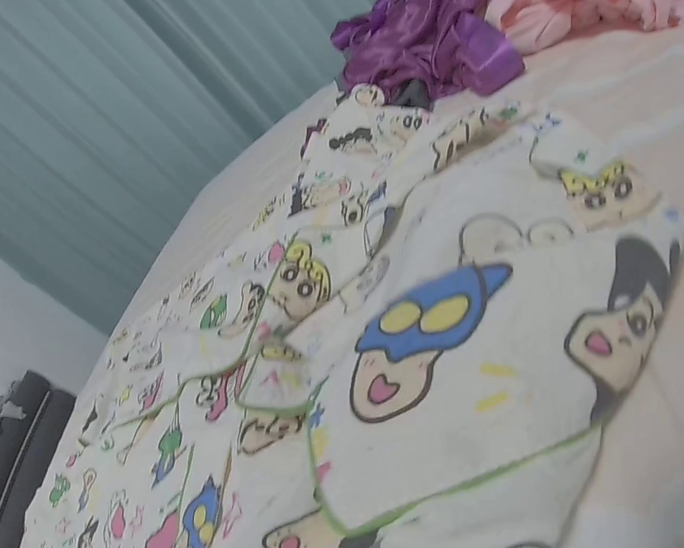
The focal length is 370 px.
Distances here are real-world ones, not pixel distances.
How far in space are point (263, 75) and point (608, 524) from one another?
66.06 inches

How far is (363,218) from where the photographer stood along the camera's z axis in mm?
235

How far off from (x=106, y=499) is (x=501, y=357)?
0.314 metres

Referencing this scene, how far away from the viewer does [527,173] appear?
0.158 metres

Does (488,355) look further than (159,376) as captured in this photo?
No

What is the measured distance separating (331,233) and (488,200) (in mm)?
111

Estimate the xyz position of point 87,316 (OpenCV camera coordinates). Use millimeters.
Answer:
(-1585, 185, 2102)

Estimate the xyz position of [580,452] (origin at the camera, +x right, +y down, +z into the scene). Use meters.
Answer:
(0.054, 0.038, 0.066)

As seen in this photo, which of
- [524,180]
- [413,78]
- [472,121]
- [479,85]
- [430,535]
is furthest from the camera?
[413,78]

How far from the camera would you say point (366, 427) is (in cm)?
9.1

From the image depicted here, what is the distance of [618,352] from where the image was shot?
0.074 meters

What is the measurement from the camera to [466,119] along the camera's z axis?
0.685 feet

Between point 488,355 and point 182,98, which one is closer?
point 488,355

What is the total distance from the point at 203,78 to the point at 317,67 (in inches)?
17.83

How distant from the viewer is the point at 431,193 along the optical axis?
0.196m

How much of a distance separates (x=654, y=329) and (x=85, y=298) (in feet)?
8.332

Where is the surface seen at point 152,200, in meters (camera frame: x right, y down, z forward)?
(-0.913, -0.382, 1.761)

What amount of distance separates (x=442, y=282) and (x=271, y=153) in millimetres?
785

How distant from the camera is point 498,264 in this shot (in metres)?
0.097

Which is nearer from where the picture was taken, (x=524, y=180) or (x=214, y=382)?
(x=524, y=180)

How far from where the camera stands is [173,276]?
617mm

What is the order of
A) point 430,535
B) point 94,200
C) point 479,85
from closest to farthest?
point 430,535 → point 479,85 → point 94,200

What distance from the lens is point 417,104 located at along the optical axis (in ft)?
1.142
